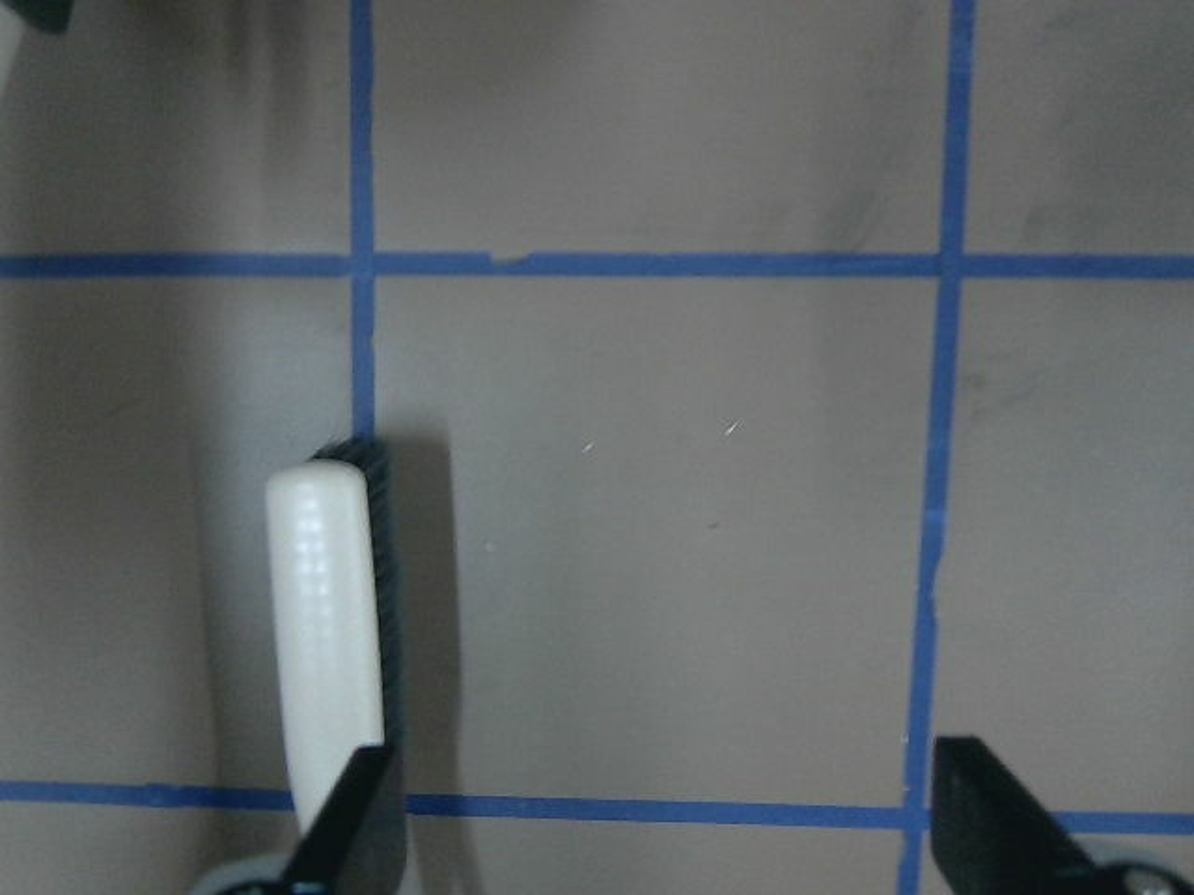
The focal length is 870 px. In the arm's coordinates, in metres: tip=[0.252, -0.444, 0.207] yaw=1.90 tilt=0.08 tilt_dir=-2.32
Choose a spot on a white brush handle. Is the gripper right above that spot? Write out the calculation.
White brush handle: pixel (318, 504)
Where the gripper would land: (650, 563)
Offset right in the image ≈ -0.123 m
Offset up in the image ≈ 0.035 m
Image right, in the arm's axes = (cos(yaw), sin(yaw)) = (cos(1.90), sin(1.90)) = (-0.323, 0.946)
Image up, in the arm's axes = (-sin(yaw), cos(yaw)) = (-0.946, -0.323)
Move = offset right × image right + offset up × image up = -0.123 × (-0.323, 0.946) + 0.035 × (-0.946, -0.323) = (0.007, -0.128) m
Goal = tip + move = (0.252, -0.444) + (0.007, -0.128) = (0.259, -0.572) m
Length of the move = √(0.007² + (-0.128)²) = 0.128 m
Lined up (within 0.02 m)? 0.128 ≥ 0.02, so no
